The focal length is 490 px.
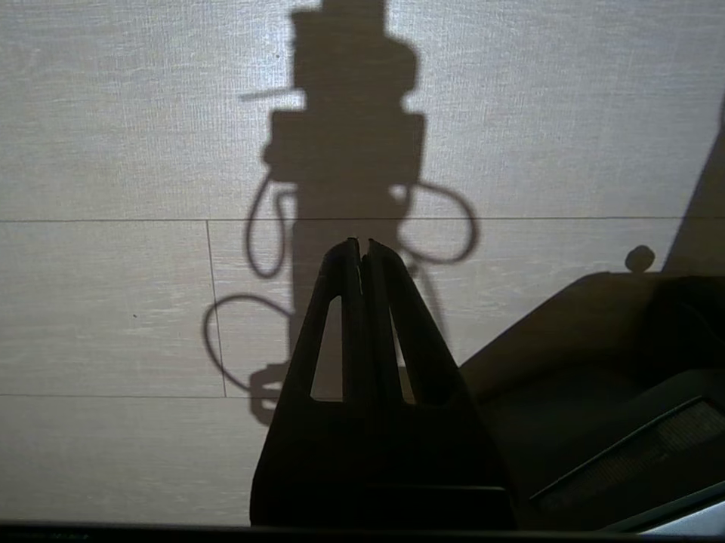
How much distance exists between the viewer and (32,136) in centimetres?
39.5

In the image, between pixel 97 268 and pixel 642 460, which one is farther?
pixel 97 268

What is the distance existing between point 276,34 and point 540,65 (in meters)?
0.210

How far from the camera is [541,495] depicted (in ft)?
1.065

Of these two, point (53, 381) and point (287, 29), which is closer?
point (287, 29)

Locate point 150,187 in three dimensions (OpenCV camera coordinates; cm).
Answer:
(-18.7, -7.4, 41.8)

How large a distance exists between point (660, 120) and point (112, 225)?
48.0 centimetres

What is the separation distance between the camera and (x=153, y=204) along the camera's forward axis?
0.424m

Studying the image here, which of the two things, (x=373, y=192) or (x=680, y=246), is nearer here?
(x=373, y=192)

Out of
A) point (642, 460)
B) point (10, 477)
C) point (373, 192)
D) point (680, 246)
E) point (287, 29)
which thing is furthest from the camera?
point (10, 477)

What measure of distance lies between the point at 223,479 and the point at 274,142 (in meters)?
0.387

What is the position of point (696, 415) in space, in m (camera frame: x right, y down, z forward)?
(0.189, 0.083, 0.296)

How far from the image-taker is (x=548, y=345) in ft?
1.668

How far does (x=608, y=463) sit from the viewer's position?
1.019 ft

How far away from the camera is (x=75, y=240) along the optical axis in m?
0.432

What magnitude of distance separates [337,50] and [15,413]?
1.653 feet

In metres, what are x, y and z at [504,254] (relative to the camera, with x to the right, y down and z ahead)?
(0.129, -0.016, 0.466)

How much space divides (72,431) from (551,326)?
0.523 metres

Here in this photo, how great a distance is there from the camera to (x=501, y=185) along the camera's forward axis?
0.441 metres

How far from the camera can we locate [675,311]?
1.461ft

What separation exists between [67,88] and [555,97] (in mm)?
398

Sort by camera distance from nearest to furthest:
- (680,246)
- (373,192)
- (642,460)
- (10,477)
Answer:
(642,460), (373,192), (680,246), (10,477)

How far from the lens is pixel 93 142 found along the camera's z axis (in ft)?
1.312
